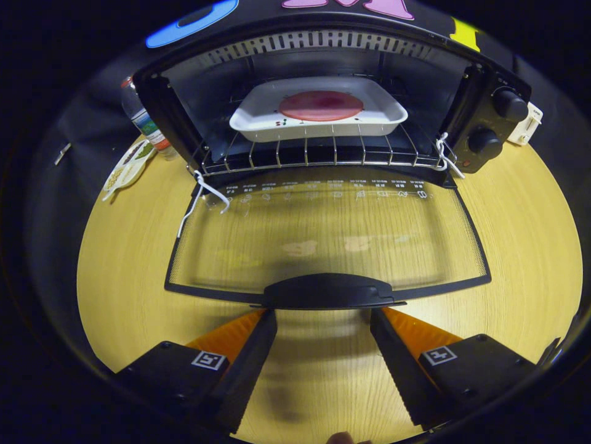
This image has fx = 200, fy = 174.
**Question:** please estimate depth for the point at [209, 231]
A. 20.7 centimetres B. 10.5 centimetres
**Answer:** A

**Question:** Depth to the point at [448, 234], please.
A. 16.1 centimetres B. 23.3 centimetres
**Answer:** A

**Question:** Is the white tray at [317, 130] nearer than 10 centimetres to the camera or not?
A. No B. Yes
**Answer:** A

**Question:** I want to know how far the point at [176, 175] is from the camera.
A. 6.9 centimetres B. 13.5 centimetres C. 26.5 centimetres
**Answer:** C

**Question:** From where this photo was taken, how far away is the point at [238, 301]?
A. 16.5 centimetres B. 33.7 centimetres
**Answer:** A

